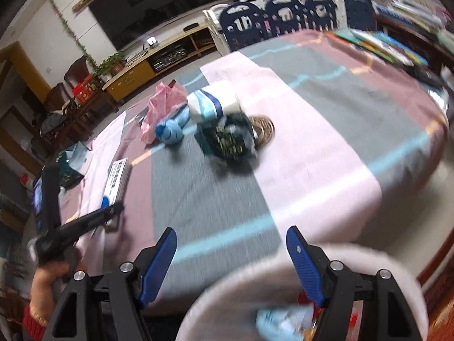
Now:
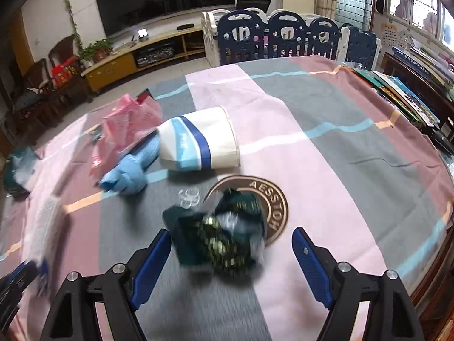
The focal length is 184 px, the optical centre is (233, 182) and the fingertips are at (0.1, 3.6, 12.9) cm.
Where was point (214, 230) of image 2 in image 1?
[223, 133]
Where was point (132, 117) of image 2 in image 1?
[167, 96]
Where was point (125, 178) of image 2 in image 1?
[169, 129]
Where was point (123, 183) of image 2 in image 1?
[167, 133]
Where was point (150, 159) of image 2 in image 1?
[184, 121]
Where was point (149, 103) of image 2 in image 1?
[177, 87]
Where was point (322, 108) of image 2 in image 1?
[303, 67]
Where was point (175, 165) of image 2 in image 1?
[200, 117]
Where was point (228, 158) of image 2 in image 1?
[233, 107]
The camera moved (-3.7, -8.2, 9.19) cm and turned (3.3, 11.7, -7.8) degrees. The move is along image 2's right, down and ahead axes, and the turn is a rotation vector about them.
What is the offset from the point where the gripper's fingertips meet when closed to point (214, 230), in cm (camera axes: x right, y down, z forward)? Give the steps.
Same point in image 1: (223, 133)
Lens distortion: small
Without the rotation = (223, 133) rotated by (-3.3, -11.7, 7.8) degrees = (191, 139)
Shift in y = 139 - 230 = -91 px
Pixels from centre = 139 - 182 = -43 px
Depth = (focal length * move down - pixels from centre * move ahead) / shift = (184 * (-8.2) - (-43) * 9.19) / (-91) = (-1508.8 - (-395.17)) / (-91) = -1113.63 / (-91) = 12.2 cm
Right of the camera = (x - centre x) * depth / focal length = (214 - 233) * 12.2 / 184 = -1.3 cm
Down from the camera = (y - centre y) * depth / focal length = (230 - 182) * 12.2 / 184 = 3.2 cm
Offset = (right, down, depth) - fingertips = (-1.3, 3.2, 12.2) - (0.1, 3.6, 12.9) = (-1.4, -0.4, -0.7) cm
Would closing now pinch that exact spot? yes
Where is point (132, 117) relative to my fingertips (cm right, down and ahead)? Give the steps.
Same point in image 1: (167, 96)
Lens distortion: too large to triangulate
Depth: about 18.9 cm
Right of the camera: about -12.3 cm
Down from the camera: about -7.8 cm
Offset = (right, down, depth) - fingertips = (-12.3, -7.8, 18.9) - (0.1, 3.6, 12.9) = (-12.4, -11.4, 6.0) cm
Would closing now pinch that exact spot? no
